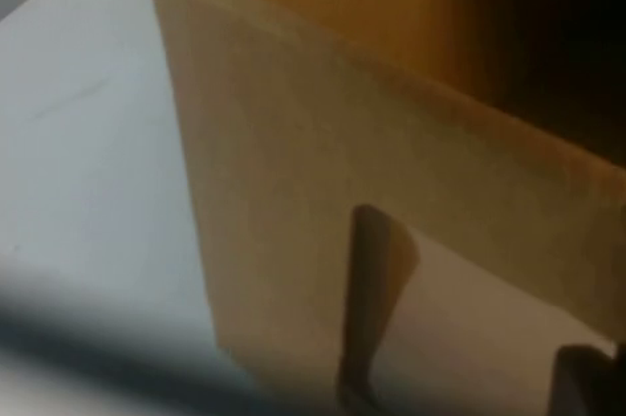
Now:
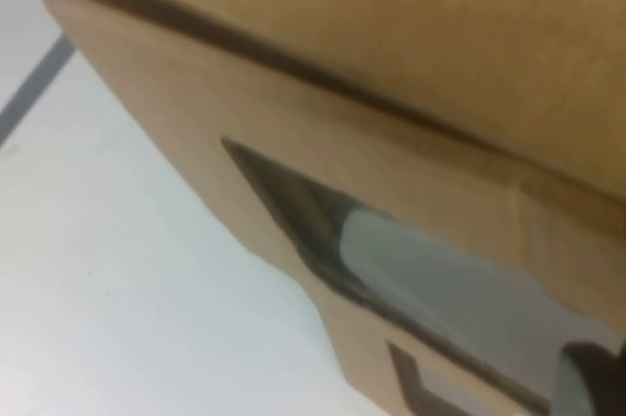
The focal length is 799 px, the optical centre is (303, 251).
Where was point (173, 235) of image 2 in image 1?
[127, 234]
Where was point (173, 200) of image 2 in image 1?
[128, 199]
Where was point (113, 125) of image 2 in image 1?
[55, 111]
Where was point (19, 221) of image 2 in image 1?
out of view
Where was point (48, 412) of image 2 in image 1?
out of view
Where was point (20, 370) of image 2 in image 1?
out of view
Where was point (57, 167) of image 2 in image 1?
out of view
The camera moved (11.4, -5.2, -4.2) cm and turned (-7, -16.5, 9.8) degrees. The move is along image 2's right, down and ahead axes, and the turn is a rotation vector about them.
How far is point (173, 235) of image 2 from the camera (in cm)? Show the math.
Same point in image 1: (127, 234)
Lens distortion: small
Corrected for the turn = (127, 234) rotated by (7, 16.5, -9.8) degrees = (350, 147)
Disparity in x = 350 - 173 = 177 px
Pixels from centre = 350 - 303 = 47 px
Depth = (focal length × move right - pixels from centre × move ahead) / disparity = (799 × 11.4 - 47 × (-4.2)) / 177 = (9108.6 - (-197.4)) / 177 = 9306 / 177 = 52.6 cm
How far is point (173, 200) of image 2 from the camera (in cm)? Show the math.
Same point in image 1: (128, 199)
Lens distortion: small
Corrected for the turn = (128, 199) rotated by (7, 16.5, -9.8) degrees = (345, 113)
Disparity in x = 345 - 173 = 172 px
Pixels from centre = 345 - 303 = 42 px
Depth = (focal length × move right - pixels from centre × move ahead) / disparity = (799 × 11.4 - 42 × (-4.2)) / 172 = (9108.6 - (-176.4)) / 172 = 9285 / 172 = 54.0 cm
